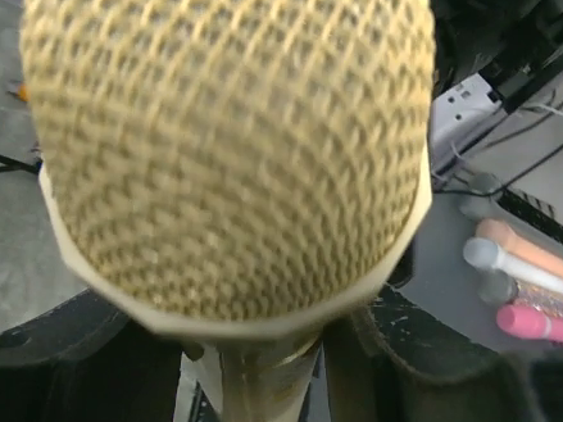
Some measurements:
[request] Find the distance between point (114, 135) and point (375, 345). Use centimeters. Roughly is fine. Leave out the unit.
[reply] 4
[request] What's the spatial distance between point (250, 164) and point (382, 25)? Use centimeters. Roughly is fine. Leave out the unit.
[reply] 2
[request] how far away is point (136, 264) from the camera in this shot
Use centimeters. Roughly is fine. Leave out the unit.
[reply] 7
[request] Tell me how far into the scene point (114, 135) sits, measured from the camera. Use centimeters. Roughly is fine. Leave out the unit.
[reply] 6
